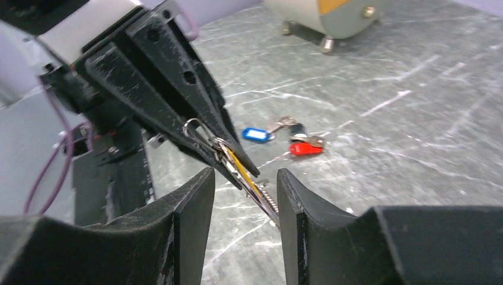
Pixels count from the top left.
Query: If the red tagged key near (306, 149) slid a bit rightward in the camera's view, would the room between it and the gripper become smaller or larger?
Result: larger
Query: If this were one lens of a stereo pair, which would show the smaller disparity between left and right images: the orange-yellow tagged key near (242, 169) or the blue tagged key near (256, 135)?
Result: the blue tagged key
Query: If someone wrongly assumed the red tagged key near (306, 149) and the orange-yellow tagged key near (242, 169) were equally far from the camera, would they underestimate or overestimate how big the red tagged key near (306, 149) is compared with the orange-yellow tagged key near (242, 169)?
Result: underestimate
